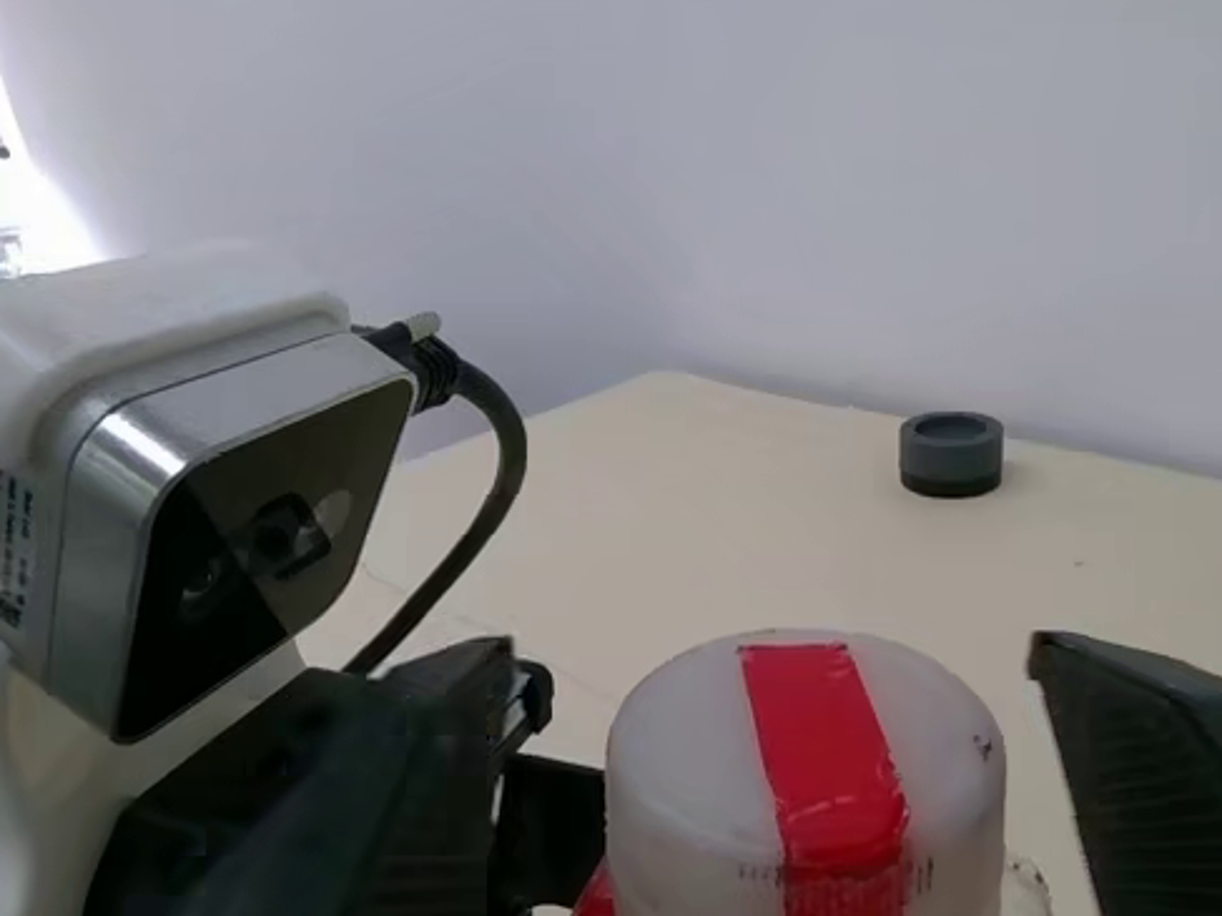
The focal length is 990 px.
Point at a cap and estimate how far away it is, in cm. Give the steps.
Position in the image: (806, 814)
Edge pixels: (608, 834), (1002, 834)
Span in the image = 1002 − 608 = 394 px
Physical span ≈ 3.5 cm
Distance = focal length × physical span ÷ span in the image = 990 × 3.5 ÷ 394 = 8.8 cm
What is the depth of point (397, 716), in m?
0.08
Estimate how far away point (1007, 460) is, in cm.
63.1
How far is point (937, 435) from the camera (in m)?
0.62
